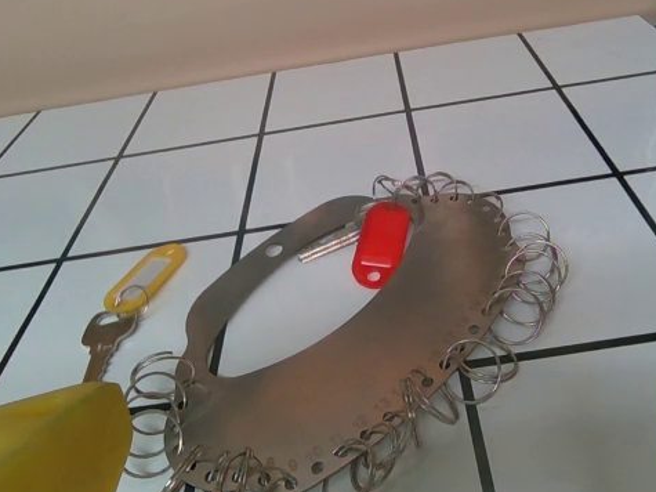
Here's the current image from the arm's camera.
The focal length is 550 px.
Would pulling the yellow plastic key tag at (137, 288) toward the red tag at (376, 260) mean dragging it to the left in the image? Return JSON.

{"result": "no"}

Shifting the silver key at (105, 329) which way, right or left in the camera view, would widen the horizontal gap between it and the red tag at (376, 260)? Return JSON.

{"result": "left"}

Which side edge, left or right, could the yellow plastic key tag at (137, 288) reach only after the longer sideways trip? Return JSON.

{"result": "right"}

